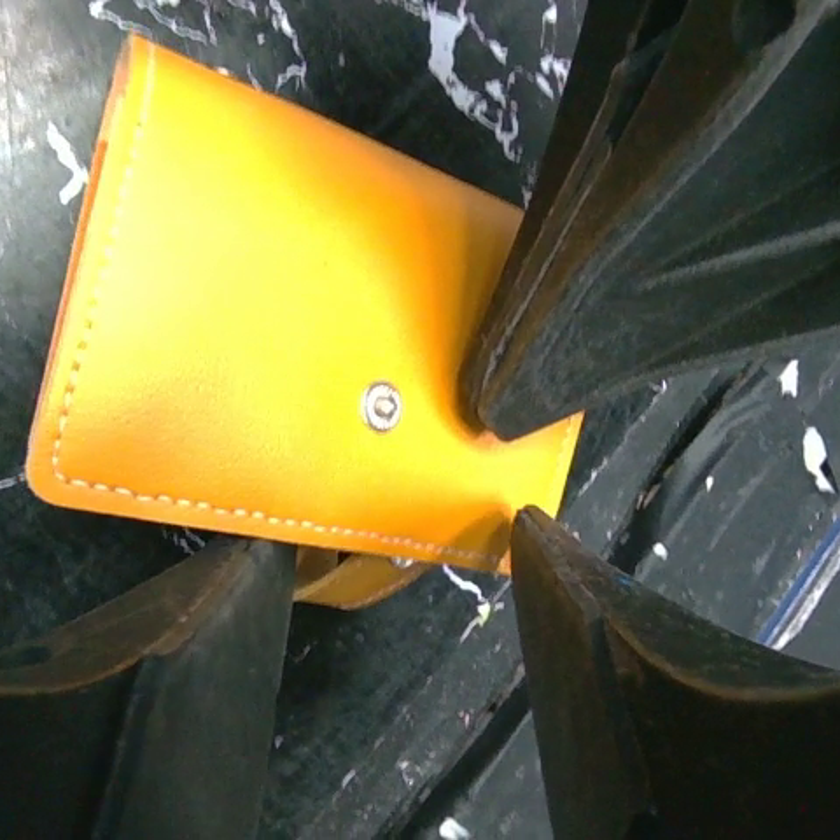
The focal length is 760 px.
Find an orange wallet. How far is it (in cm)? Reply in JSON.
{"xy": [286, 266], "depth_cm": 12.0}
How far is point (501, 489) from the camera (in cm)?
14.8
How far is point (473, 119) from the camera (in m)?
0.168
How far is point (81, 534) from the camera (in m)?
0.139
